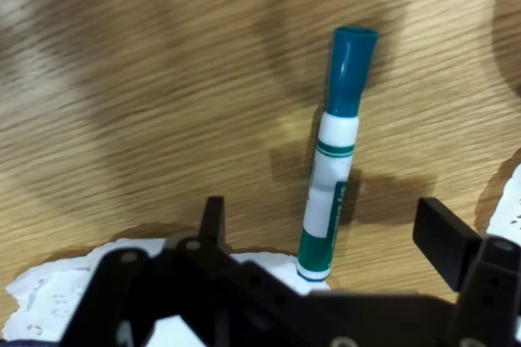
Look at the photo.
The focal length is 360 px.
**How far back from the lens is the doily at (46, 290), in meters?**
0.239 meters

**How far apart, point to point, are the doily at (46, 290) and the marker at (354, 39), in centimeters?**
23.8 centimeters

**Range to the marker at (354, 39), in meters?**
0.137 meters

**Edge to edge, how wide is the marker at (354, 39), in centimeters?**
1.7 centimeters

